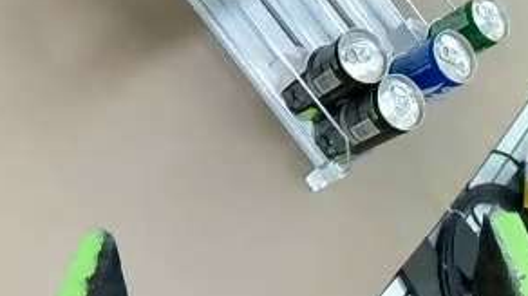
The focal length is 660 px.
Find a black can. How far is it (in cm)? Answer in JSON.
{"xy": [378, 116], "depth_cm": 55.1}
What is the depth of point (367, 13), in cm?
73.5
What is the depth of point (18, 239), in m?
0.506
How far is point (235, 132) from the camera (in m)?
0.624
